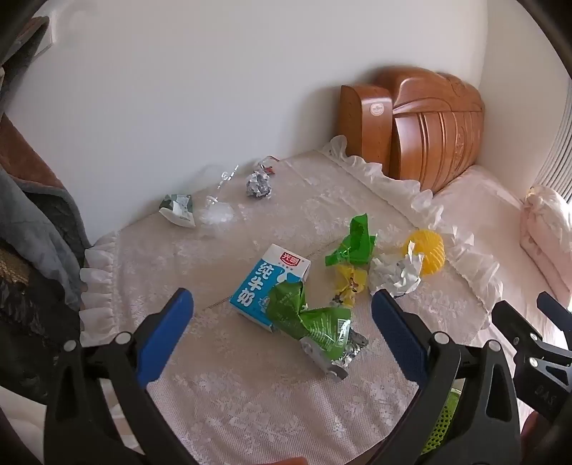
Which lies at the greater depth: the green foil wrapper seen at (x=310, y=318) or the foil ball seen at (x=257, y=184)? foil ball
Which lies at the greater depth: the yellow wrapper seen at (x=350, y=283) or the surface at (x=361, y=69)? surface at (x=361, y=69)
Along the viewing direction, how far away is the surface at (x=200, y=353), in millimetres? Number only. 254
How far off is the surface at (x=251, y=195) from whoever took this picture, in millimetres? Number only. 455
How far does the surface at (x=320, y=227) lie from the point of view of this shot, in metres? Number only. 0.390
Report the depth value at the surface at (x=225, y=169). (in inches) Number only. 19.6
